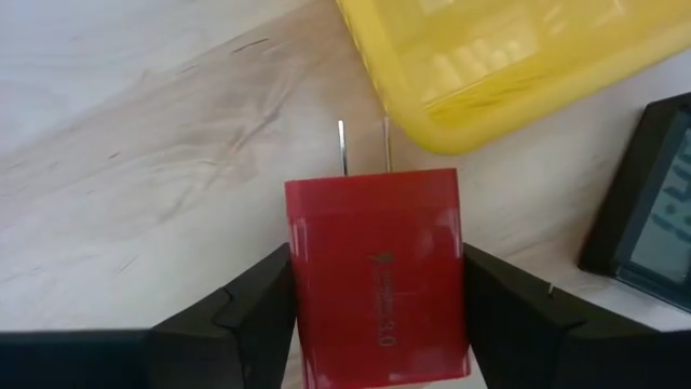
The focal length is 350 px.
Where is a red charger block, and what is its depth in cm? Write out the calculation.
Pixel: (378, 247)
Endpoints: (297, 286), (462, 273)
Span in pixels = sqrt((462 - 297)**2 + (286 - 273)**2) = 166 px
True span ~ 4.2 cm
Depth = focal length * true span / span in pixels = 350 * 4.2 / 166 = 8.9 cm
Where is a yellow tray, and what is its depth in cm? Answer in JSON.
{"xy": [478, 64], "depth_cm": 11.6}
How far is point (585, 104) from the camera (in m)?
0.120
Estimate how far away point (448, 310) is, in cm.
9.0
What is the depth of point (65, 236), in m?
0.110
